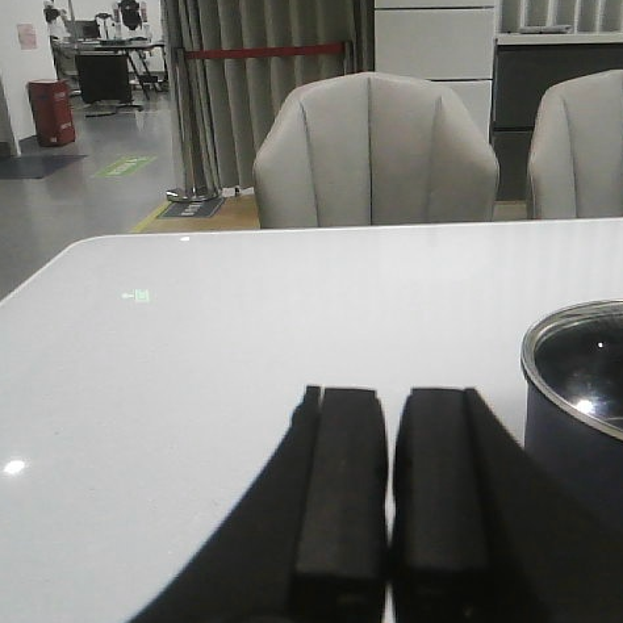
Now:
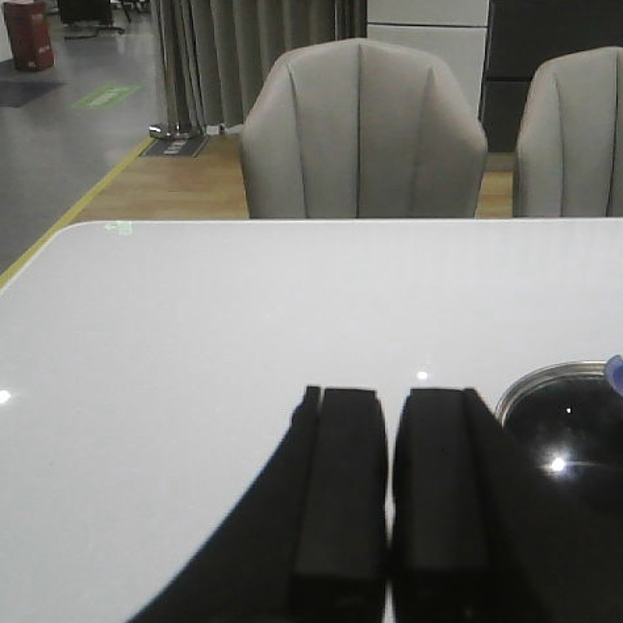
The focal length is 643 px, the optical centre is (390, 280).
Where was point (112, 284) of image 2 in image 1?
[124, 285]
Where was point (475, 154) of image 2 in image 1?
[487, 176]
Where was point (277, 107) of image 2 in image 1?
[290, 137]
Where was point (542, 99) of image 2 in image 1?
[550, 119]
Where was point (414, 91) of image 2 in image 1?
[424, 118]
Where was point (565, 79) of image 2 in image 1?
[572, 99]
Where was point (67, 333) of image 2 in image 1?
[78, 325]
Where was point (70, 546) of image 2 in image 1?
[72, 507]
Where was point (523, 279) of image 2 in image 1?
[543, 268]
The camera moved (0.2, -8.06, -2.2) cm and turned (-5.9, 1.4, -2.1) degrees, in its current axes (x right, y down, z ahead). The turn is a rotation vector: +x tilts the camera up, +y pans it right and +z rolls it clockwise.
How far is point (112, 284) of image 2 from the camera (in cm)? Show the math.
Match in image 1: (124, 285)
Lens distortion: small
With the camera's turn undone = (124, 285) rotated by (5.9, -1.4, 2.1) degrees = (105, 208)
Shift in y = 208 - 284 = -76 px
Pixels from centre = 208 - 280 = -72 px
Depth = (focal length * move down - pixels from centre * move ahead) / shift = (643 * (-8.06) - (-72) * (-2.2)) / (-76) = (-5182.58 - 158.4) / (-76) = -5340.98 / (-76) = 70.3 cm
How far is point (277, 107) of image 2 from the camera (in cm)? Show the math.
Match in image 1: (290, 137)
Lens distortion: small
With the camera's turn undone = (290, 137) rotated by (5.9, -1.4, 2.1) degrees = (277, 61)
Shift in y = 61 - 107 = -46 px
Pixels from centre = 61 - 280 = -219 px
Depth = (focal length * move down - pixels from centre * move ahead) / shift = (643 * (-8.06) - (-219) * (-2.2)) / (-46) = (-5182.58 - 481.8) / (-46) = -5664.38 / (-46) = 123.1 cm
